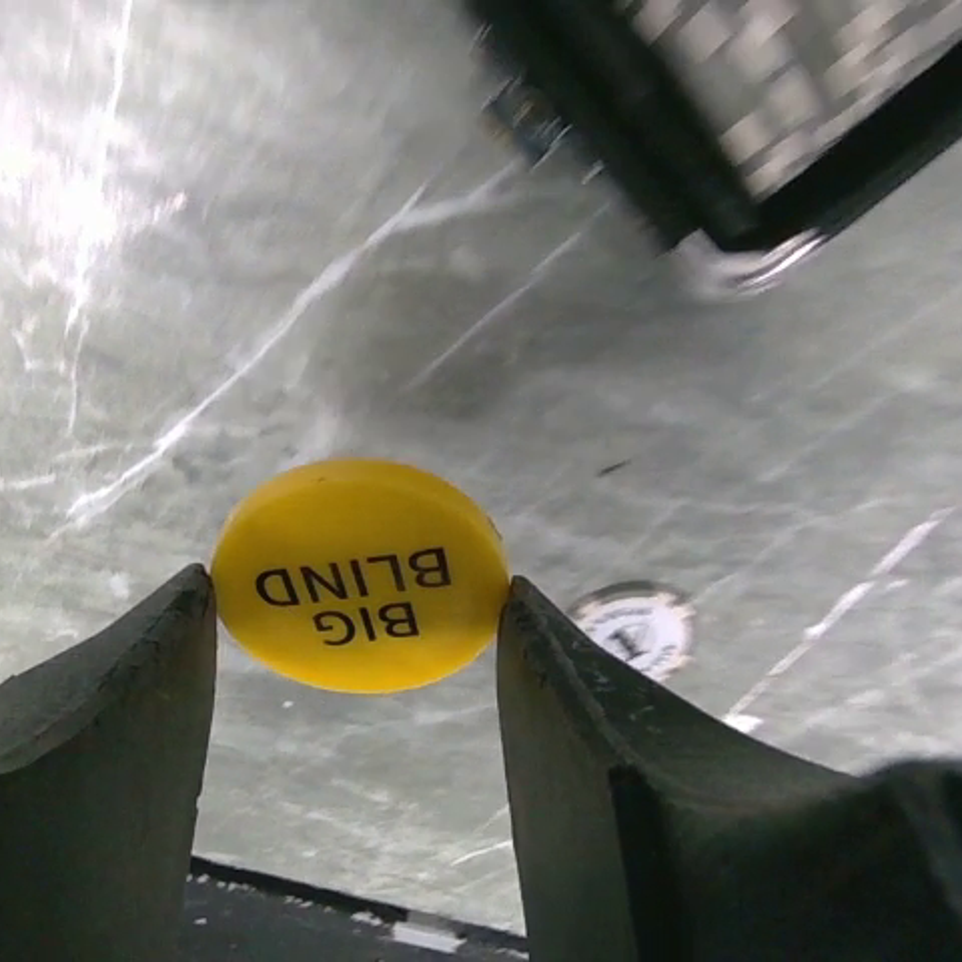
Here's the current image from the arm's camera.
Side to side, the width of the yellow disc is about 4.8 centimeters.
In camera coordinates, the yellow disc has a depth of 13.9 centimeters.
